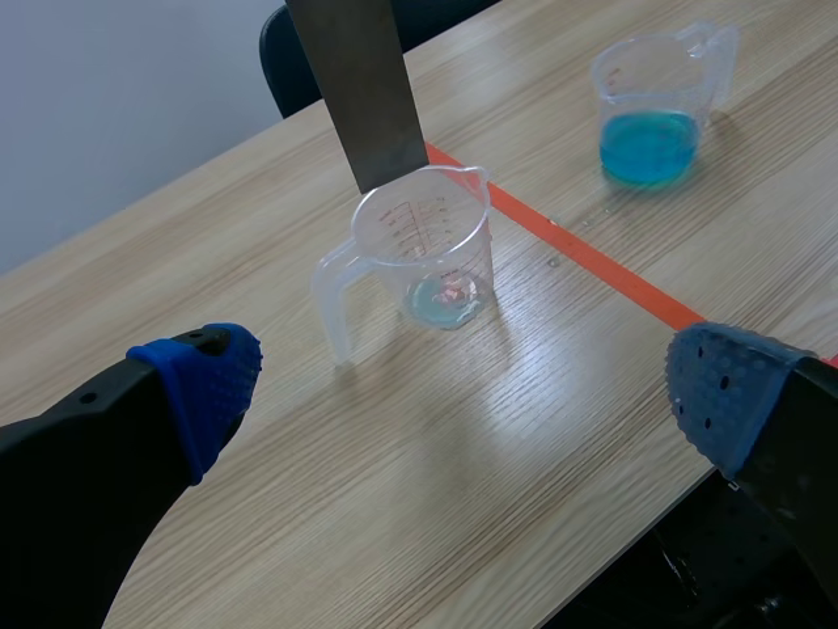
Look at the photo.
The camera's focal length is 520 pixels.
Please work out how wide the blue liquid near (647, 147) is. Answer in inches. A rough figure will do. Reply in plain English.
To grasp the blue liquid near (647, 147), the gripper must open about 3 in.

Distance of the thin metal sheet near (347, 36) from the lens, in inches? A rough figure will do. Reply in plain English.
From where the picture was taken, the thin metal sheet near (347, 36) is about 12 in away.

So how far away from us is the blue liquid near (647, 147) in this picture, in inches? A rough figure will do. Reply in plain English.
The z-distance from the camera to the blue liquid near (647, 147) is 16 in.

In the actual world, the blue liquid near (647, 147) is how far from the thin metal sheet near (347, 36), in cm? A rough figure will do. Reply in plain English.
The actual distance between the blue liquid near (647, 147) and the thin metal sheet near (347, 36) is close to 24 cm.

